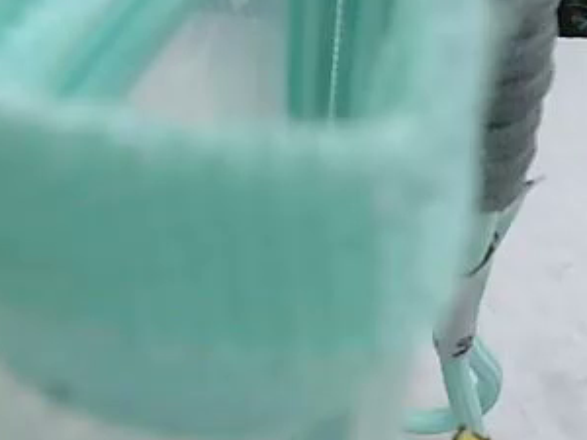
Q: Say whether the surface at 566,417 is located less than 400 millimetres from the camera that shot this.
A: Yes
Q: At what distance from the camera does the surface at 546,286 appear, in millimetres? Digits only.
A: 368
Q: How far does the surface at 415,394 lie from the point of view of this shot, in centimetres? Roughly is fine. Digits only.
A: 31
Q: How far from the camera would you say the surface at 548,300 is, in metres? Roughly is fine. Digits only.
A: 0.36
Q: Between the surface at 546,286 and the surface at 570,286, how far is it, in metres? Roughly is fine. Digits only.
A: 0.01
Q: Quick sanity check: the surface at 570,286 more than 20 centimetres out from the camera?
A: Yes
